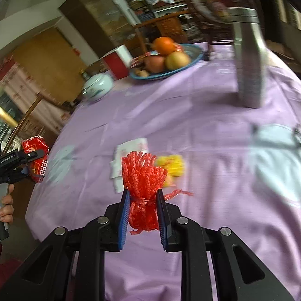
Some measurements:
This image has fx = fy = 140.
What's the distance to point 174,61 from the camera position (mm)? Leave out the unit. 392
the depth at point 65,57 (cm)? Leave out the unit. 171.9
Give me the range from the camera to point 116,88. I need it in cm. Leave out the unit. 55.1
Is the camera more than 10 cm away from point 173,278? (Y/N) Y.
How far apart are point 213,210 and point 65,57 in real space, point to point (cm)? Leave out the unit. 275.1
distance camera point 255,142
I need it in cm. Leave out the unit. 20.0
